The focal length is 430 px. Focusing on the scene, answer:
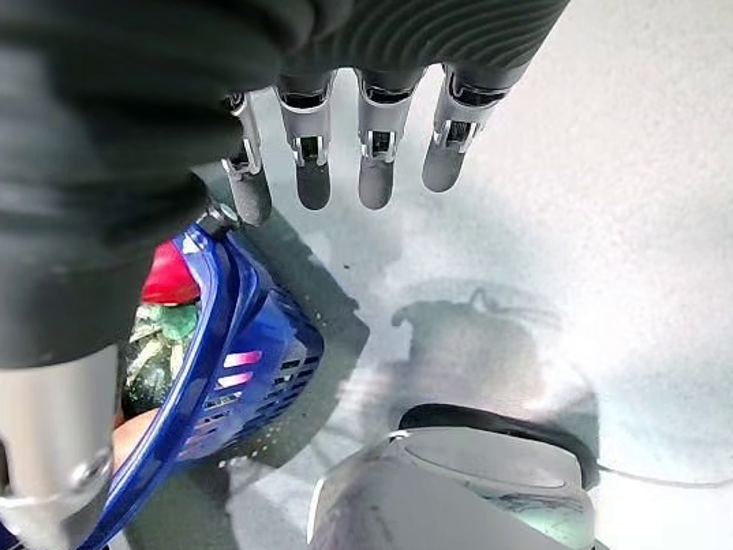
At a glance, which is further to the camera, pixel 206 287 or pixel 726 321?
pixel 726 321

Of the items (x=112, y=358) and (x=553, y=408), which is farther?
(x=553, y=408)

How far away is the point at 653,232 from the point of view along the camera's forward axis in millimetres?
546

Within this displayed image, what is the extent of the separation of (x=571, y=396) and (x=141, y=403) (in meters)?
0.480

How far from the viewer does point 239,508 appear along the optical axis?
0.548m

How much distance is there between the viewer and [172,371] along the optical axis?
40.3 centimetres

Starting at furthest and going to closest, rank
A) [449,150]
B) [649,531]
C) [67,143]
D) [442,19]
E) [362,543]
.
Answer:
[649,531] > [449,150] > [362,543] > [442,19] > [67,143]

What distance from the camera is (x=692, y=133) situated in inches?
22.01

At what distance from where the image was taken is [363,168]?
19.2 cm

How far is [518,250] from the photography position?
22.12 inches

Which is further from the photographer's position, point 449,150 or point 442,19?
point 449,150

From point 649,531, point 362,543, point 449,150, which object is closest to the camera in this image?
point 362,543

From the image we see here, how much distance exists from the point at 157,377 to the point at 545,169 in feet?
1.693

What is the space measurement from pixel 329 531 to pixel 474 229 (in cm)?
48.2

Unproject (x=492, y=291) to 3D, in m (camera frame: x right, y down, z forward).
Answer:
(0.157, 0.022, 0.556)

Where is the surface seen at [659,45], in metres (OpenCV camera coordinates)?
(0.362, -0.283, 0.582)

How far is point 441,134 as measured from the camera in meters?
0.157

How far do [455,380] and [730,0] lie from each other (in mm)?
578

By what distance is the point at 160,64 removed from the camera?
0.046m

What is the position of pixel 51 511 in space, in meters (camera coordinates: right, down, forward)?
(-0.052, 0.039, 0.065)

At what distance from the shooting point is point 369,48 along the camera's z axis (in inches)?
3.29

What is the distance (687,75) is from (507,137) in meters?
0.219

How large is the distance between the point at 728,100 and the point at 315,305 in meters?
0.557
